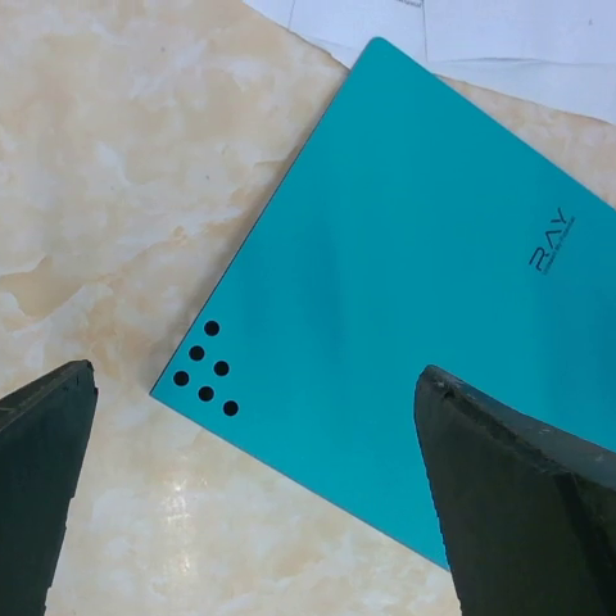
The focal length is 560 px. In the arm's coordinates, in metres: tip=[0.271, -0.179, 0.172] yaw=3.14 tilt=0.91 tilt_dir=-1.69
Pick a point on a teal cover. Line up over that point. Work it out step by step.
Teal cover: at (434, 253)
Where the gripper would land: (209, 353)
Offset right in the image ≈ 0.127 m
Offset up in the image ≈ 0.055 m
Image right, in the arm's axes = (cos(yaw), sin(yaw)) = (cos(3.14), sin(3.14)) = (-1.000, 0.002)
Image up, in the arm's axes = (-sin(yaw), cos(yaw)) = (-0.002, -1.000)
Move = offset right * image right + offset up * image up = 0.127 * (-1.000, 0.002) + 0.055 * (-0.002, -1.000) = (-0.127, -0.055) m
New position = tip + move = (0.271, -0.179) + (-0.127, -0.055) = (0.144, -0.234) m
Length of the move = sqrt((-0.127)^2 + (-0.055)^2) = 0.138 m
Lined up already (within 0.02 m)? 0.138 >= 0.02, so no
